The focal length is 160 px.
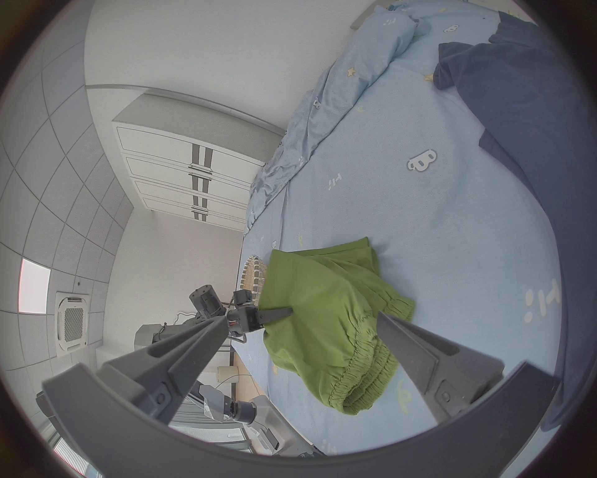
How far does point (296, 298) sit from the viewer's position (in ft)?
1.013

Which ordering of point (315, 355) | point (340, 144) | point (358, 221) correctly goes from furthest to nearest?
1. point (340, 144)
2. point (358, 221)
3. point (315, 355)

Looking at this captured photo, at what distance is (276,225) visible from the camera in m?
0.731

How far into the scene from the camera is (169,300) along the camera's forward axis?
8.490ft

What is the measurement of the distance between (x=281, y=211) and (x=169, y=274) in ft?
10.656

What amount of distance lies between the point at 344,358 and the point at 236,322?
219mm

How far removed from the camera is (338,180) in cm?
39.6

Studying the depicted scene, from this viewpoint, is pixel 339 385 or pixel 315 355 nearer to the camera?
pixel 339 385

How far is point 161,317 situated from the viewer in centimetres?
246.0

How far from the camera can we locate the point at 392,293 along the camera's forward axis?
0.655 ft

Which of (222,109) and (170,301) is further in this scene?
(170,301)

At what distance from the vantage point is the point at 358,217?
1.017 ft

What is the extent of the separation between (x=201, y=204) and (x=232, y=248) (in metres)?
1.350

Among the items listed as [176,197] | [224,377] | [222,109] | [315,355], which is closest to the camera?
[315,355]

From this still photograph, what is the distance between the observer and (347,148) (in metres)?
0.385

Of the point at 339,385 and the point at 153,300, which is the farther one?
the point at 153,300

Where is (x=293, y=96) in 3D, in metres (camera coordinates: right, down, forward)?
(-0.041, -1.271, 1.148)

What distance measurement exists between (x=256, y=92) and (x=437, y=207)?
1.667 meters

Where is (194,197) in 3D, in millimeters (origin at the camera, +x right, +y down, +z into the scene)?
(-1277, -527, 1752)

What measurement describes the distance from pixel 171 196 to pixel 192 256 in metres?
1.493

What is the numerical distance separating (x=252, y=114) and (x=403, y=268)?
1780 mm

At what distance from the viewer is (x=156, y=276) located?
2.531 meters

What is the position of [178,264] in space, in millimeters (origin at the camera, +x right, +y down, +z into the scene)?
(-2354, 486, 2727)
